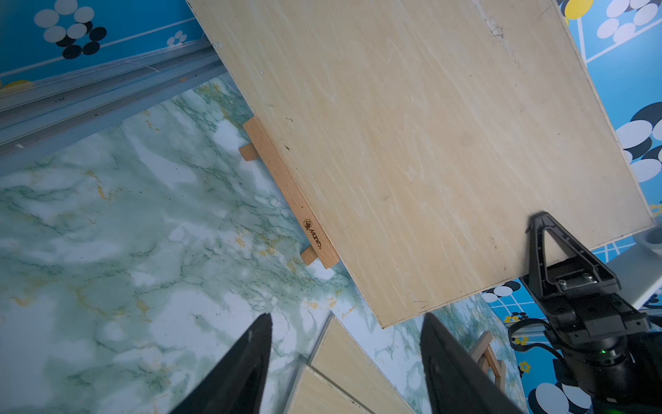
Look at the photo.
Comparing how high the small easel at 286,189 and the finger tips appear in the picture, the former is higher.
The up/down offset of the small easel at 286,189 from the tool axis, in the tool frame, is 4.1 centimeters down.
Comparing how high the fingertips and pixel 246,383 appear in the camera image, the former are higher.
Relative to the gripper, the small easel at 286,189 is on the left.
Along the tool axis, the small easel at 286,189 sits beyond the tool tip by 20.7 centimeters.
